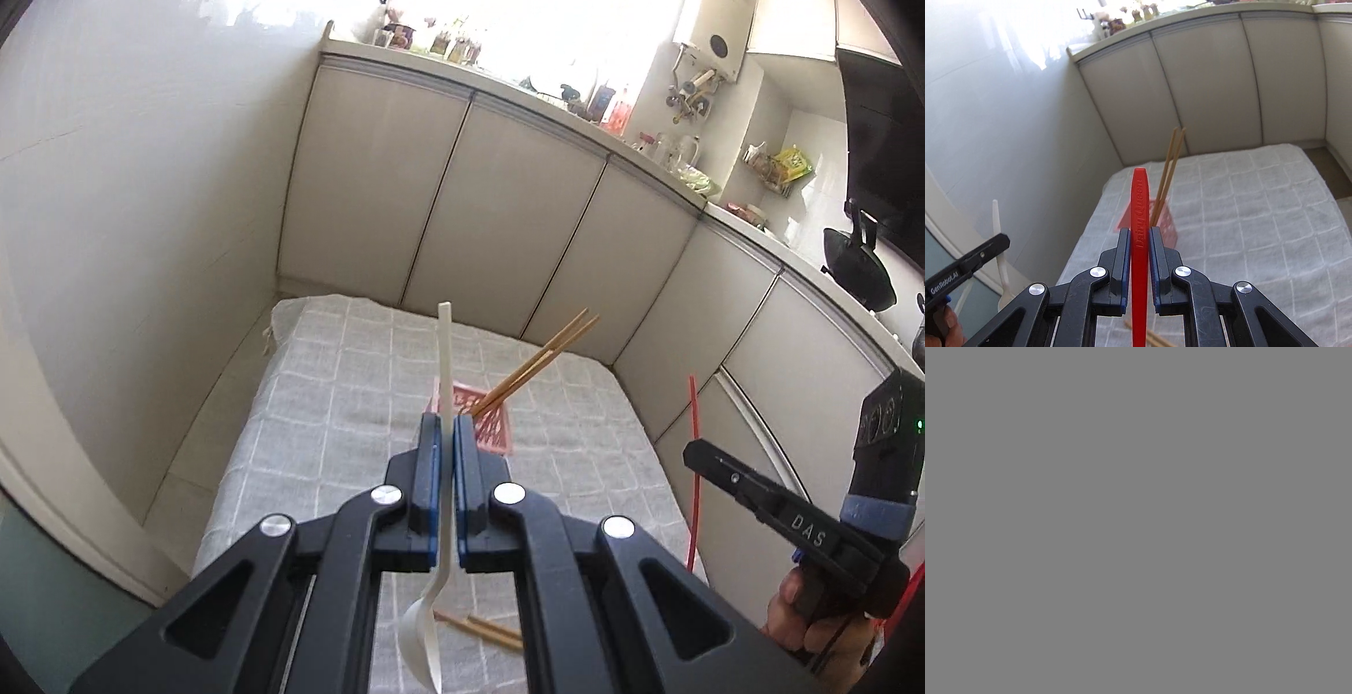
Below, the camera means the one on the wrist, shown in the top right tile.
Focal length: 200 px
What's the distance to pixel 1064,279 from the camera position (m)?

The camera is 0.372m from pixel 1064,279.

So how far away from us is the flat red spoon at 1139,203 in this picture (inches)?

About 4.1in.

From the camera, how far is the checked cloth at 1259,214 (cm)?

It's 33.7cm away.

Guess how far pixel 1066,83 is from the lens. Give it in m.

I'd say 0.755m.

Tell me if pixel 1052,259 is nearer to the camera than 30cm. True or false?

false

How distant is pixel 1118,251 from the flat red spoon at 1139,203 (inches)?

Somewhere around 1.2in.

